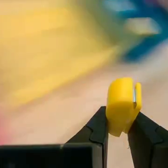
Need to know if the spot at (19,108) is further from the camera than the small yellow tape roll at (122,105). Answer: yes
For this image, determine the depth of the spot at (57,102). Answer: 25.4 centimeters
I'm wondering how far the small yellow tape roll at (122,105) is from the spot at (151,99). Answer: 30.3 centimeters
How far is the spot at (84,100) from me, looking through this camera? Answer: 27.6 centimeters
